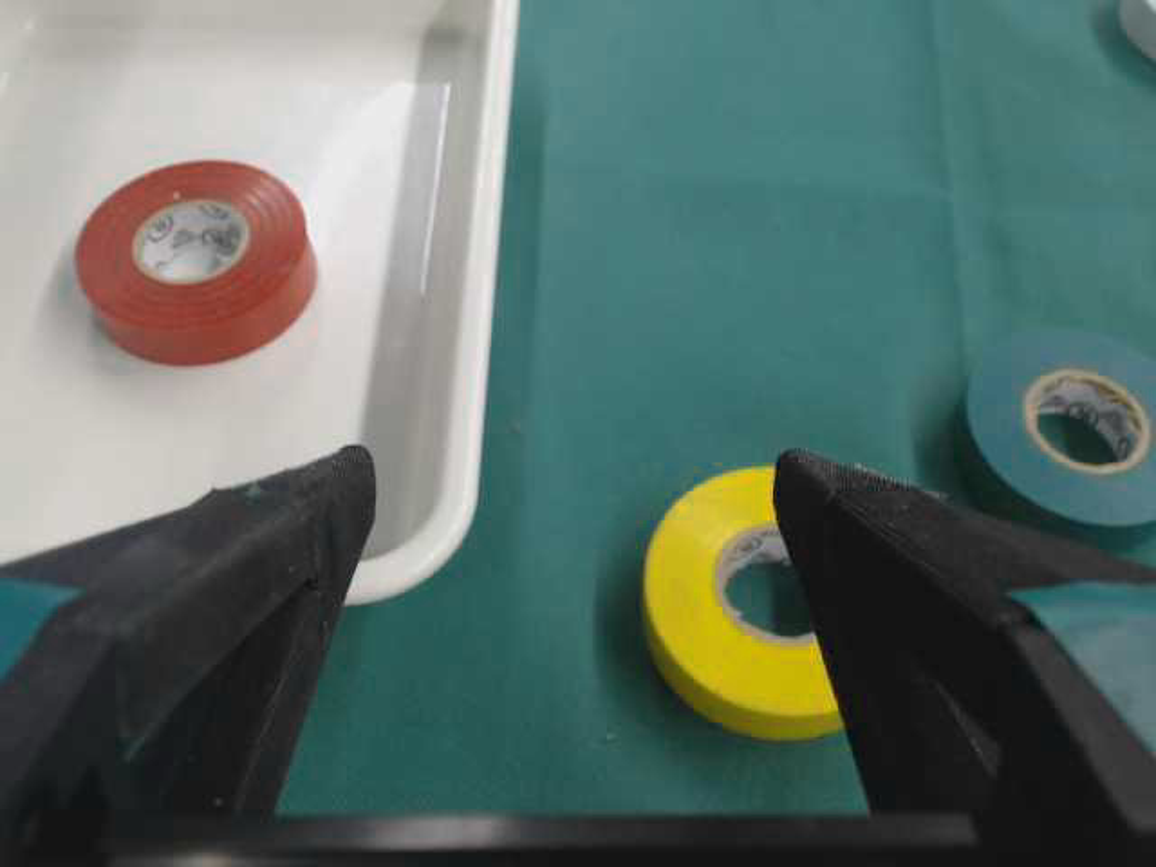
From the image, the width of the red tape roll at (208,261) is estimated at 0.07 meters.
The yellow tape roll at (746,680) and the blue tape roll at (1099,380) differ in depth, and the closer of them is the yellow tape roll.
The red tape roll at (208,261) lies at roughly 0.39 meters from the camera.
